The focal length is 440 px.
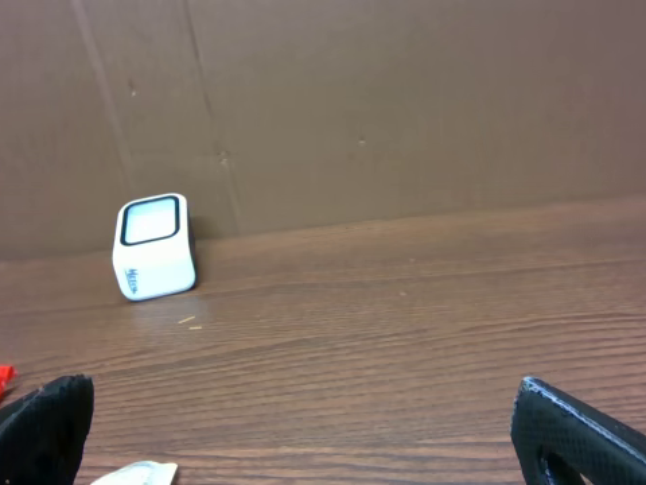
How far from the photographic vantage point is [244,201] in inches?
24.82

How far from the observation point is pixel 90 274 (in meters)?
0.60

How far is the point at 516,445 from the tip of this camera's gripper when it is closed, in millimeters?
48

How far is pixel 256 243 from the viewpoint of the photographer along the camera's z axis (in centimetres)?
61.9

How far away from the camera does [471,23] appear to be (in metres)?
0.53

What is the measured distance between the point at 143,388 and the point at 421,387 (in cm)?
23.7

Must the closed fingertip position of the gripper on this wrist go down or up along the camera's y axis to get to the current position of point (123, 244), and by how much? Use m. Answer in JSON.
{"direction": "up", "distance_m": 0.032}

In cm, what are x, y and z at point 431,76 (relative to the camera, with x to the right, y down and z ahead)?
(13.5, -20.8, 55.1)

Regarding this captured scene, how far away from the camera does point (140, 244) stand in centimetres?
50.3

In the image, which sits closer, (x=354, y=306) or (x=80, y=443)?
(x=80, y=443)

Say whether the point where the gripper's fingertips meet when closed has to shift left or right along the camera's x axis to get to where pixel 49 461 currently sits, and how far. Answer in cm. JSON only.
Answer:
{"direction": "left", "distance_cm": 4.7}

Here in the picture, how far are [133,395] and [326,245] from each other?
29.9 centimetres

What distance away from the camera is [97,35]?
0.54 meters

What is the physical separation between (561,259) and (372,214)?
0.25m

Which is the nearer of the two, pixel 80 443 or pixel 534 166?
pixel 80 443

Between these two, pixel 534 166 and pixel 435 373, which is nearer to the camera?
pixel 435 373

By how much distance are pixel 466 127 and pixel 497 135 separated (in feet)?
0.14

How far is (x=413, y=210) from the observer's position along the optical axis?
24.77 inches

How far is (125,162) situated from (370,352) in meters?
0.45

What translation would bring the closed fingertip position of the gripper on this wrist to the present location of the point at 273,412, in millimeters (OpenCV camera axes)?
(-32, 96, 239)

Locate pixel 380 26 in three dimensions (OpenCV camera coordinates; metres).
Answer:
(0.069, -0.261, 0.528)

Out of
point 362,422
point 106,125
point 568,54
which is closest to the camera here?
point 362,422

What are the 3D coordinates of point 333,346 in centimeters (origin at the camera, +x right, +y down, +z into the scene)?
(0.9, 9.4, 39.6)

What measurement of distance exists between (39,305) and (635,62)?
0.79 m

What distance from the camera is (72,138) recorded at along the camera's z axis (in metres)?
0.60

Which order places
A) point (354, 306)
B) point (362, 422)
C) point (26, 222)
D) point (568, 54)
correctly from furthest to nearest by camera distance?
point (26, 222) > point (568, 54) > point (354, 306) > point (362, 422)

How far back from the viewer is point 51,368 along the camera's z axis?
16.34 inches
